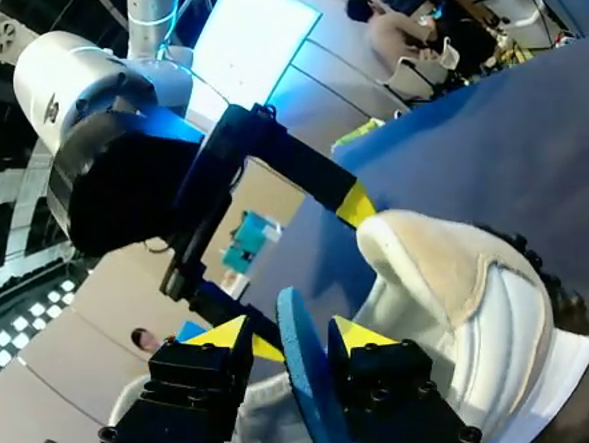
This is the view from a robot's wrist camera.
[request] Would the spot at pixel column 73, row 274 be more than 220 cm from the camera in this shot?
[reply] Yep
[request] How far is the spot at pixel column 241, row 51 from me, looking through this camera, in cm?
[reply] Roughly 158.4 cm from the viewpoint.
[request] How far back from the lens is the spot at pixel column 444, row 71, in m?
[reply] 1.459 m.
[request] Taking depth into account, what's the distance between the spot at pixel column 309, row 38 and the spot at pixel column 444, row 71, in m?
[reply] My estimate is 0.951 m.
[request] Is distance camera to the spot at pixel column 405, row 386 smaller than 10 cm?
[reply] Yep
